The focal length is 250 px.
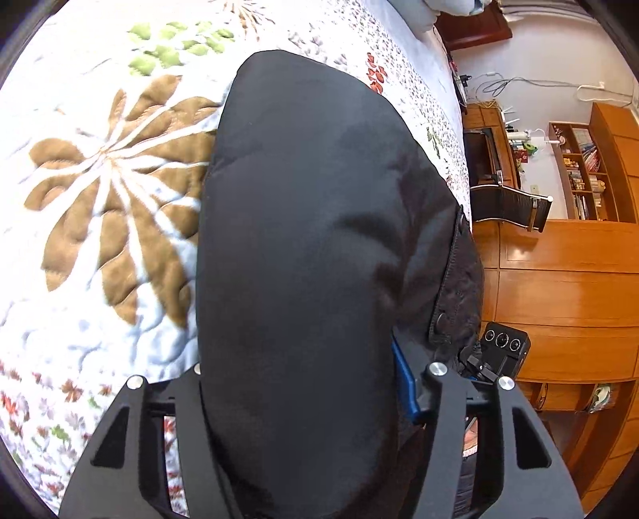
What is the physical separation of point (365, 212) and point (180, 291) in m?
0.094

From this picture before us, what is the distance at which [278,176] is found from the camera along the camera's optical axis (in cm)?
9.6

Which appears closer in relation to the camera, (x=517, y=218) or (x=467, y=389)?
(x=467, y=389)

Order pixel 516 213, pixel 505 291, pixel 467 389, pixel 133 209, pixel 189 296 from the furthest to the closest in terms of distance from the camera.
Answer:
pixel 505 291, pixel 516 213, pixel 189 296, pixel 133 209, pixel 467 389

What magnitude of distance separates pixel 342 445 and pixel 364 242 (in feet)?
0.268

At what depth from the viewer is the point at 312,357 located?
0.080 m

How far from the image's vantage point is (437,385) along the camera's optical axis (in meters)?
0.068

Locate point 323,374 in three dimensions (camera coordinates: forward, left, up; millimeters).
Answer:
(79, -1, -39)

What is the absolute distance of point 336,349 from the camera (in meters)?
0.084

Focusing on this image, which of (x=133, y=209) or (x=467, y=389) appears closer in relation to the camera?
(x=467, y=389)

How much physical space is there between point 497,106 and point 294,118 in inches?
96.53

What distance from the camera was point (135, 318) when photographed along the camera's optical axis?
83mm

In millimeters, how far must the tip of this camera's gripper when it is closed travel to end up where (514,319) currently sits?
1740

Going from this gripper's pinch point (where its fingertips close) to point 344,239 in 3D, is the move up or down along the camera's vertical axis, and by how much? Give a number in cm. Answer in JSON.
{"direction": "up", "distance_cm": 4.4}

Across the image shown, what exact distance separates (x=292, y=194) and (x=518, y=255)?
1817 mm

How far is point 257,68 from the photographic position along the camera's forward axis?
4.17 inches

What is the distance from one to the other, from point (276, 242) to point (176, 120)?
90 mm

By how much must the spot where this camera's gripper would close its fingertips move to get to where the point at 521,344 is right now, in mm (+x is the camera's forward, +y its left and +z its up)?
(123, -293, -85)

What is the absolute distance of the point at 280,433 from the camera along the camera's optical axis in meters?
0.065

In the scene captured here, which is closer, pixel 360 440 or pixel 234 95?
pixel 360 440

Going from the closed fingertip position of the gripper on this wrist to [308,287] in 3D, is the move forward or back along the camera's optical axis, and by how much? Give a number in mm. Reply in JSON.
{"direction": "back", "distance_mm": 43}

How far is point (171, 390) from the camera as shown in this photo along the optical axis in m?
0.063

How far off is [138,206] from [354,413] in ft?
0.406

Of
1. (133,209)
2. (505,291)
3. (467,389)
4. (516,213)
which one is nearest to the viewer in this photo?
(467,389)

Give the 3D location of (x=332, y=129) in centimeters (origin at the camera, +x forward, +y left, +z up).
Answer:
(11.1, -0.6, 6.7)

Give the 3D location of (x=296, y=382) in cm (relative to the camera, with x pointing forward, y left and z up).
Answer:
(7.4, 0.8, -4.0)

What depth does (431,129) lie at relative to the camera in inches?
17.10
